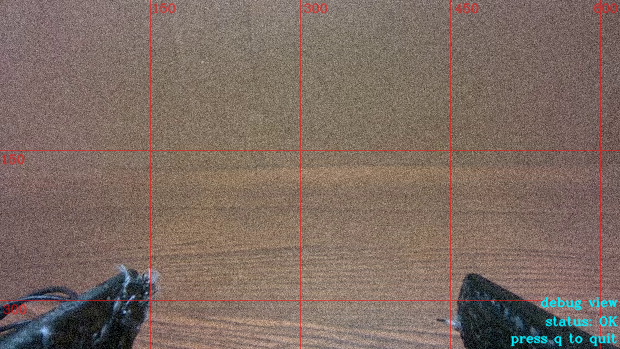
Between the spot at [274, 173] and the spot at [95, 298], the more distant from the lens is the spot at [274, 173].
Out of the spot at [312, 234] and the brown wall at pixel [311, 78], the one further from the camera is the brown wall at pixel [311, 78].
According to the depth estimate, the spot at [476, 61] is 533 millimetres from the camera.
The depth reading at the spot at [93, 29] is 591 millimetres.
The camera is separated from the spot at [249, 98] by 610 millimetres.
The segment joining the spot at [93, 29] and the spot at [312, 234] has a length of 568 millimetres.
